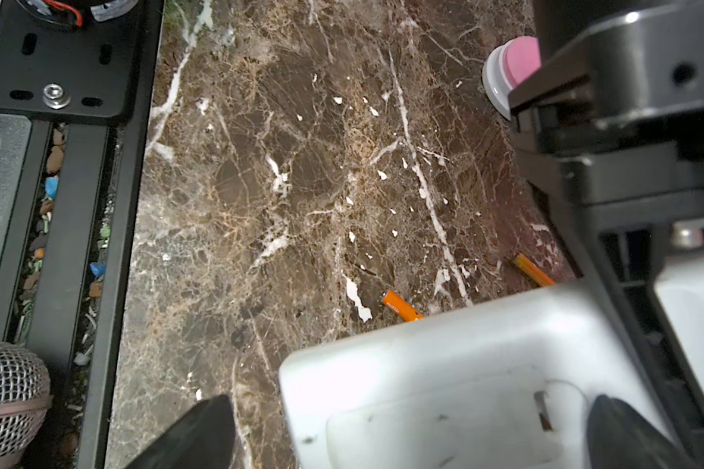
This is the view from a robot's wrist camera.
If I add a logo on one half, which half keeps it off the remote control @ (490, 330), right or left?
Left
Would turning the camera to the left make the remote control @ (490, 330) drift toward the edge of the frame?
Yes
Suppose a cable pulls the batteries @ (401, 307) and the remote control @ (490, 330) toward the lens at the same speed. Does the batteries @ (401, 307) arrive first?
No
